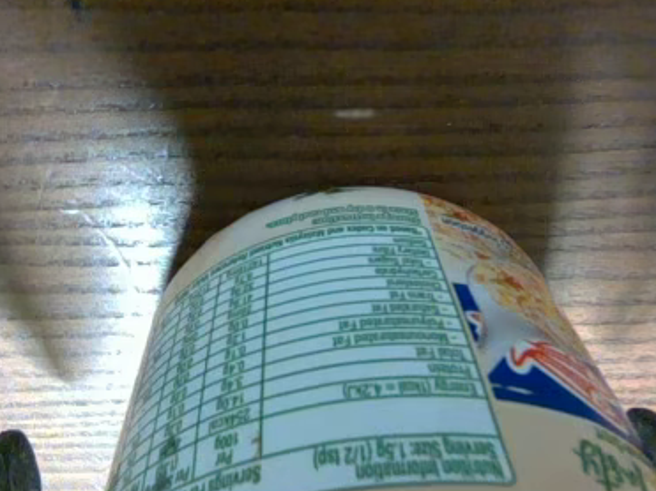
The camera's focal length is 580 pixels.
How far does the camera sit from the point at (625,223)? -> 0.092 m.
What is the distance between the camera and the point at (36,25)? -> 0.070 m.
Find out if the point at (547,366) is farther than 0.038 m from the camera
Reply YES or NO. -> YES.
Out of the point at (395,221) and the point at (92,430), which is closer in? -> The point at (395,221).
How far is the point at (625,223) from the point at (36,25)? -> 0.089 m.
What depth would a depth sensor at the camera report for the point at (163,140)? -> 0.080 m.
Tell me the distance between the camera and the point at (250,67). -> 0.075 m.
